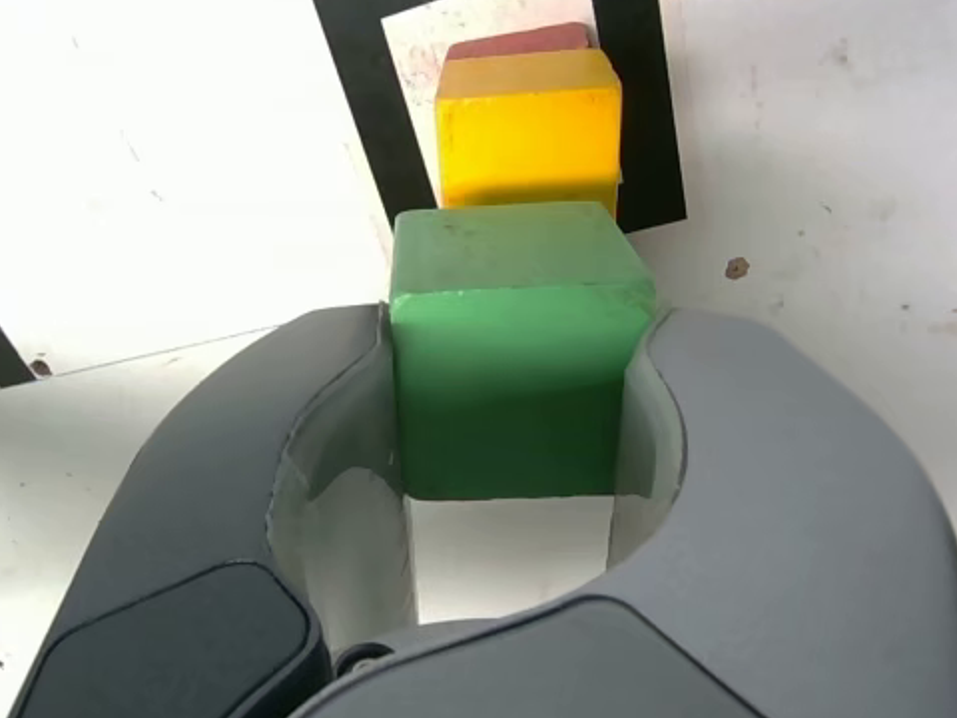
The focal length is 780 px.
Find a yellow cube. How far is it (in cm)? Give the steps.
Position in the image: (527, 134)
Edges: (439, 132), (621, 132)
Size in pixels = 621 - 439 = 182 px
Physical size ≈ 3.9 cm
Depth = focal length · physical size / size in pixels = 780 · 3.9 / 182 = 16.7 cm
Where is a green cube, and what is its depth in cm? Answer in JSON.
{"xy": [519, 346], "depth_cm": 11.1}
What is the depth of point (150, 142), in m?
0.27
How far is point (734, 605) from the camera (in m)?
0.06
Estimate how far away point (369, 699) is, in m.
0.06
